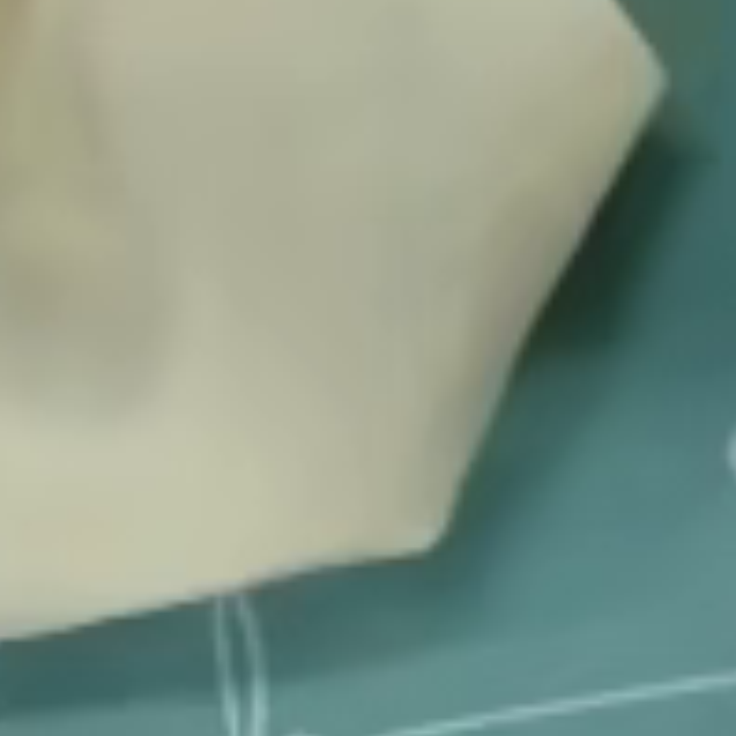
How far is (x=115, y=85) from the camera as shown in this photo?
0.747ft

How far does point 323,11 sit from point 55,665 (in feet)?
0.383

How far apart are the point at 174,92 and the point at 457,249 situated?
0.044m

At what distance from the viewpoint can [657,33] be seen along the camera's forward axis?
0.194 metres

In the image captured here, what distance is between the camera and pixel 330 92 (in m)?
0.212

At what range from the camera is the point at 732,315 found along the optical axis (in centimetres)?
20.0

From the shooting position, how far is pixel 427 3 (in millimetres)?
202

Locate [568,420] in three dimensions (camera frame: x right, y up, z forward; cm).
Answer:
(2.5, -0.7, 21.3)

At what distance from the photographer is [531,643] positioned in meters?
0.226

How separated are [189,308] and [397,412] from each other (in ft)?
0.109

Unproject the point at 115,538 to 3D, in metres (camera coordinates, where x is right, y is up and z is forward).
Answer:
(-0.037, -0.025, 0.244)

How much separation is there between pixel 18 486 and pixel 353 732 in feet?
0.203

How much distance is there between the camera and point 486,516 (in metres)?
0.222

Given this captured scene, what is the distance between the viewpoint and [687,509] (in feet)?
0.688

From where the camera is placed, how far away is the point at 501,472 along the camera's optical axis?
22.0 cm

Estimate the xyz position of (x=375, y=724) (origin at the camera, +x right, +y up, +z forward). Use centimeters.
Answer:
(0.1, -5.1, 24.2)

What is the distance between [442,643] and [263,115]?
0.075 meters

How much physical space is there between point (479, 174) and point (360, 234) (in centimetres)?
1.9
